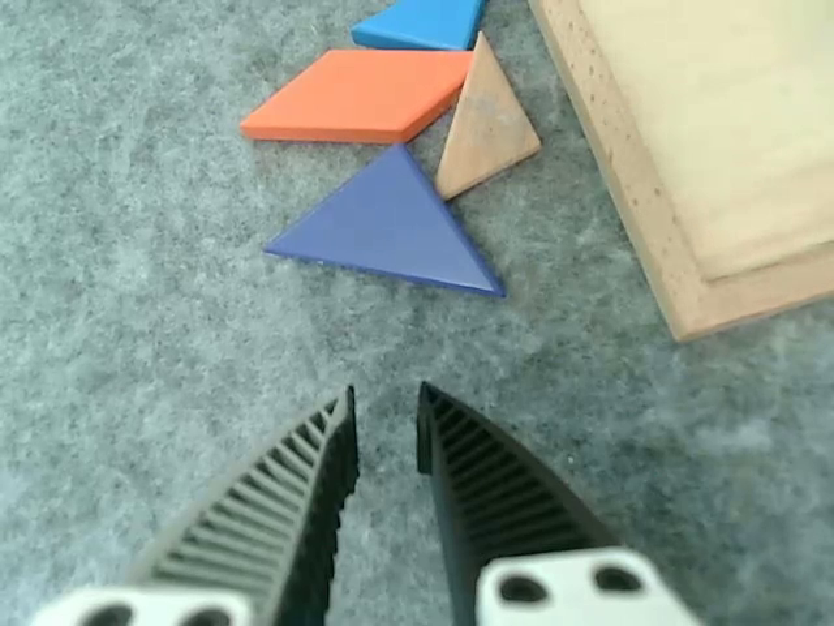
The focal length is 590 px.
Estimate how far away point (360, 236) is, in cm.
15.6
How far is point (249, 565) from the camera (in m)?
0.081
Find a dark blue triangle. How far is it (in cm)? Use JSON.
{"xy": [388, 228], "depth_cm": 15.5}
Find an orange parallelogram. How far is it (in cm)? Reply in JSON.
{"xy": [359, 95], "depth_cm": 16.9}
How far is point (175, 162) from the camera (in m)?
0.183
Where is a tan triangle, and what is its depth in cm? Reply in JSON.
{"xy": [485, 124], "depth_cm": 15.8}
